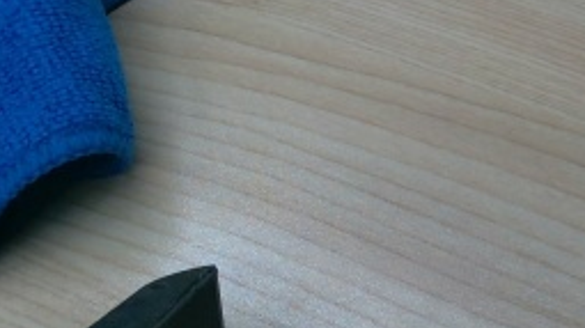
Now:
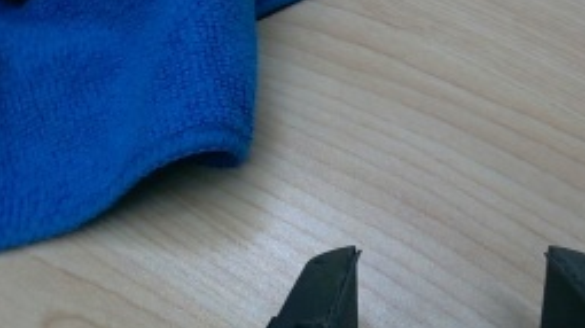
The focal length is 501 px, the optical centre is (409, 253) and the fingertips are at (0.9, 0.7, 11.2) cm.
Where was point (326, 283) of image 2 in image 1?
[142, 315]
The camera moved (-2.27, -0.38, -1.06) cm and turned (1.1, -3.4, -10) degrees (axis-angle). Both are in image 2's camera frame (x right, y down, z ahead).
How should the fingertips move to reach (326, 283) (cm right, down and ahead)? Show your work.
Same point in image 1: (142, 315)
Lens distortion: small
With the camera's turn undone = (142, 315) rotated by (-1.1, 3.4, 10) degrees = (171, 279)
Parallax in x = 171 - 326 = -155 px
Pixels from centre = 171 - 409 = -238 px
Depth = (focal length * move right - pixels from centre * move ahead) / parallax = (501 * (-2.27) - (-238) * (-1.06)) / (-155) = (-1137.27 - 252.28) / (-155) = -1389.55 / (-155) = 9.0 cm
Right of the camera = (x - centre x) * depth / focal length = (326 - 409) * 9.0 / 501 = -1.5 cm
Down from the camera = (y - centre y) * depth / focal length = (283 - 253) * 9.0 / 501 = 0.5 cm
From the fingertips = (right, down, depth) - fingertips = (-1.5, 0.5, 9.0) - (0.9, 0.7, 11.2) = (-2.4, -0.2, -2.2) cm
Would the fingertips close on that exact spot? maybe
